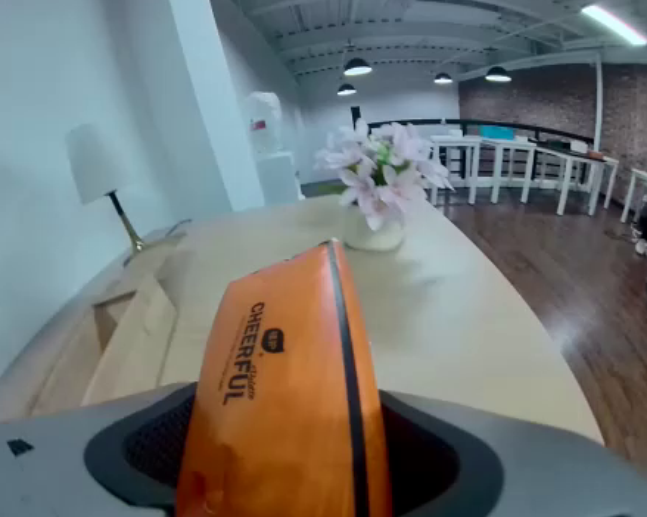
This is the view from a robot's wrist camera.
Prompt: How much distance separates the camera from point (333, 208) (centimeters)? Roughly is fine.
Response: Roughly 58 centimeters.

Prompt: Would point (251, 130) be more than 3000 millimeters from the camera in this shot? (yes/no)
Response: No

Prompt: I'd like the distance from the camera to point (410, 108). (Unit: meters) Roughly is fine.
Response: Approximately 4.42 meters.

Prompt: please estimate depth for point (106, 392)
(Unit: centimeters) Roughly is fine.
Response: I'd estimate 12 centimeters.

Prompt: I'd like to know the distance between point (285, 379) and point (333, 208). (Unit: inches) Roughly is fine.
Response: Roughly 21 inches.

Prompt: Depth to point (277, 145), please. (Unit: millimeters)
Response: Roughly 1572 millimeters from the viewpoint.

